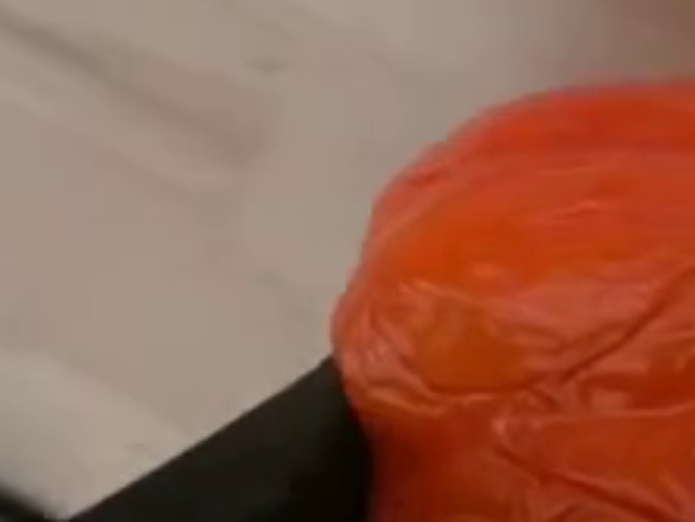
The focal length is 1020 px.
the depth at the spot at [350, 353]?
It's about 8.9cm away.
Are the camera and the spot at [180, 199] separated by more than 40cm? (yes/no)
no
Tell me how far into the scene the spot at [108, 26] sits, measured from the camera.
15.9cm, roughly.
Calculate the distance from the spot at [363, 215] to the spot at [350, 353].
Best guess: 7.3cm.
